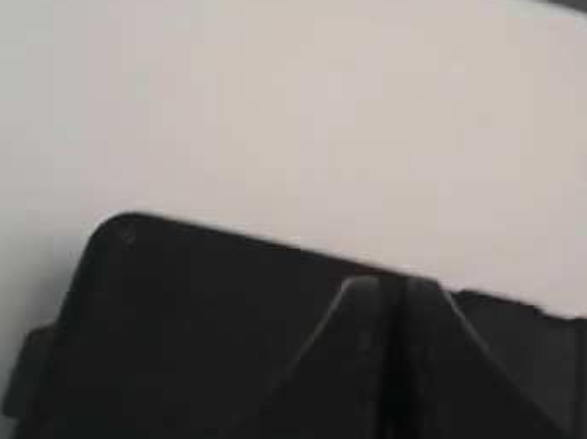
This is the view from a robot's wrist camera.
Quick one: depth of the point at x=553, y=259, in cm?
32.2 cm.
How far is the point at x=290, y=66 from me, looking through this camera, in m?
0.338 m.
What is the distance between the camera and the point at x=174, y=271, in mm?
225 mm.
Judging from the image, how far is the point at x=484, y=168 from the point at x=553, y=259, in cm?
4.4 cm.
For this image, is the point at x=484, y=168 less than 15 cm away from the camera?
No.
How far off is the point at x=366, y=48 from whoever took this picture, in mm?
344 mm.
